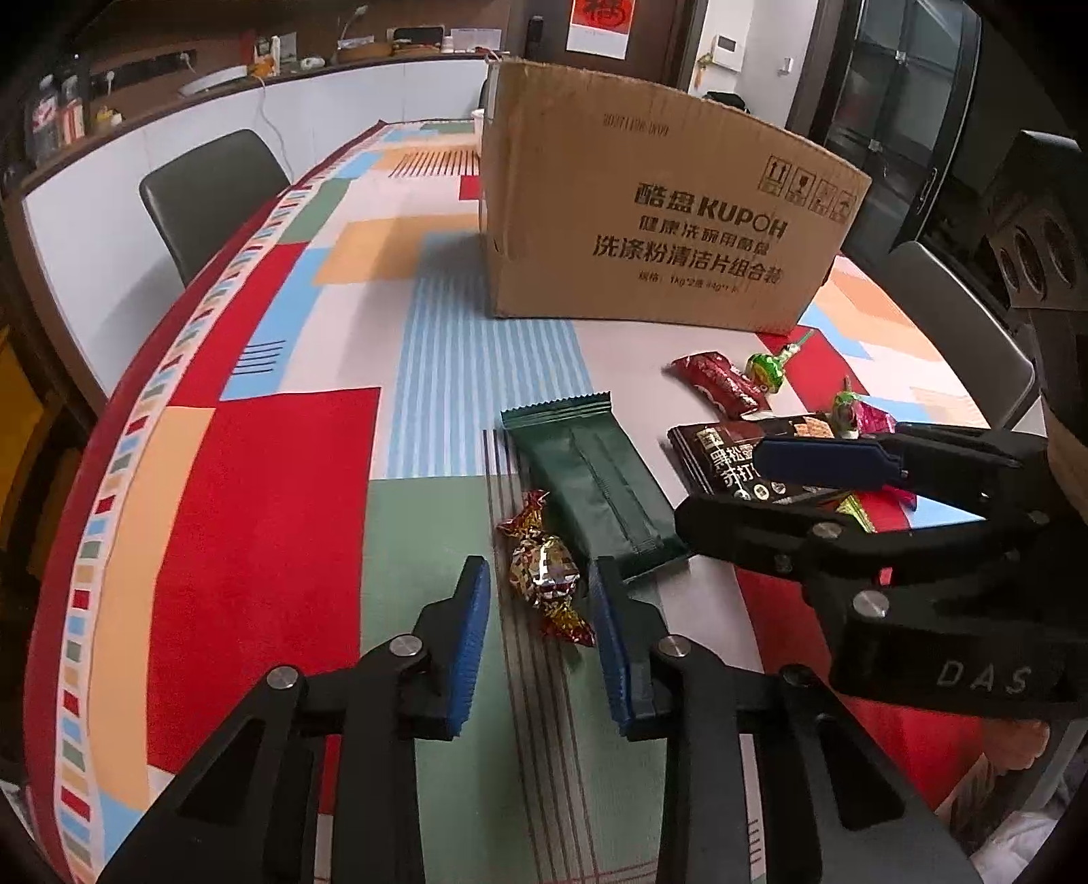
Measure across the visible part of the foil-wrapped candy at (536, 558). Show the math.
Physical size ≈ 4.9 cm
Endpoints: (518, 514), (572, 642)
Size in pixels = √((572 - 518)² + (642 - 514)²) = 139 px
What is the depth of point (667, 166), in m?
0.161
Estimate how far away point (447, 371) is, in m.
0.206
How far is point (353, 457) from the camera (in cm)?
16.9
